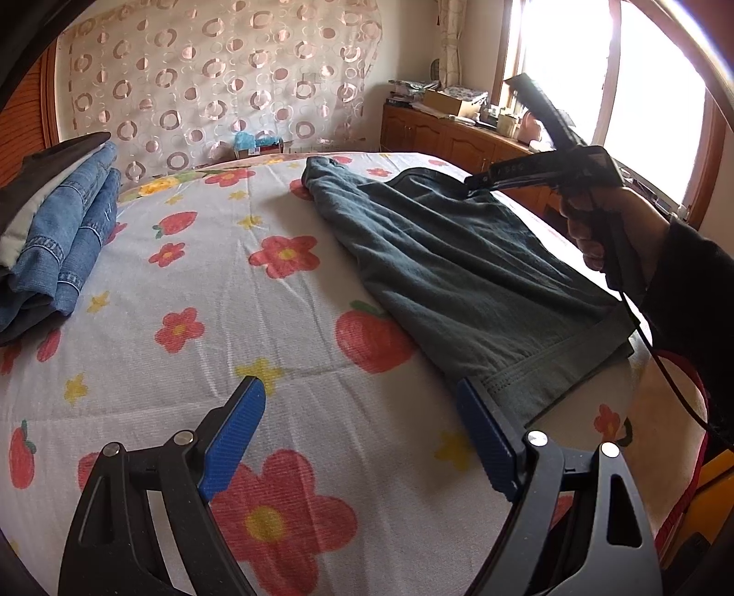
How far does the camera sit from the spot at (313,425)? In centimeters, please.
About 12.1 centimeters.
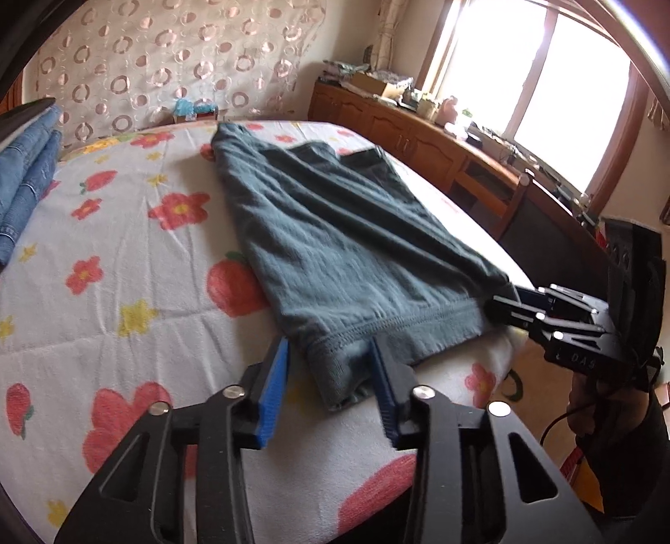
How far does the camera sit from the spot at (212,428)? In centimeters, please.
About 5.8 centimeters.
